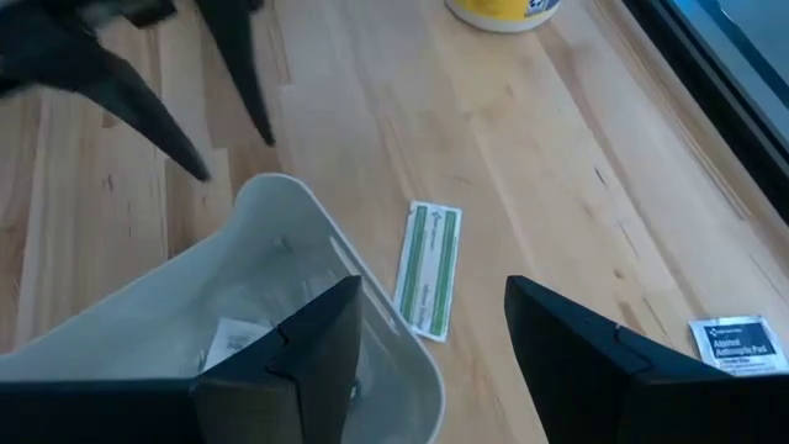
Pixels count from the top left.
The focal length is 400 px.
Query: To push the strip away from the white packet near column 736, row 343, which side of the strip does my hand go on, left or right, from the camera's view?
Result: right
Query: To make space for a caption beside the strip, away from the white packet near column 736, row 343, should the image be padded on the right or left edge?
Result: left
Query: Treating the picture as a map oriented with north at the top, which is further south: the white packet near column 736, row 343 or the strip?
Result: the white packet
